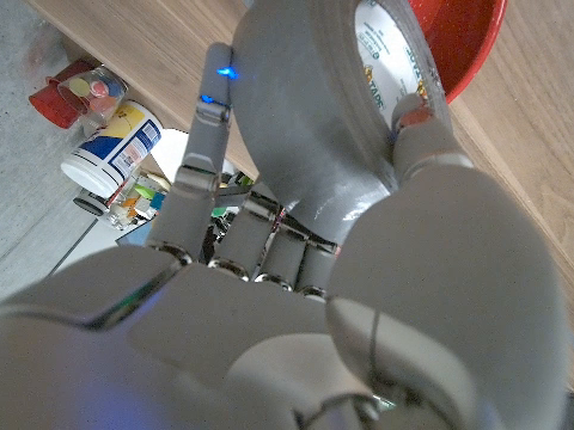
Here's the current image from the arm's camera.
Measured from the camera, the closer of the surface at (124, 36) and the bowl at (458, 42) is the bowl at (458, 42).
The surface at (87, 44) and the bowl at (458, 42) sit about 18.3 in from each other.
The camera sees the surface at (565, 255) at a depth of 12.1 in.
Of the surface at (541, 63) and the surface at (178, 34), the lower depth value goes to the surface at (541, 63).
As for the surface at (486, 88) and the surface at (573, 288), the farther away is the surface at (573, 288).
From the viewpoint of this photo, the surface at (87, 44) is 16.0 in away.
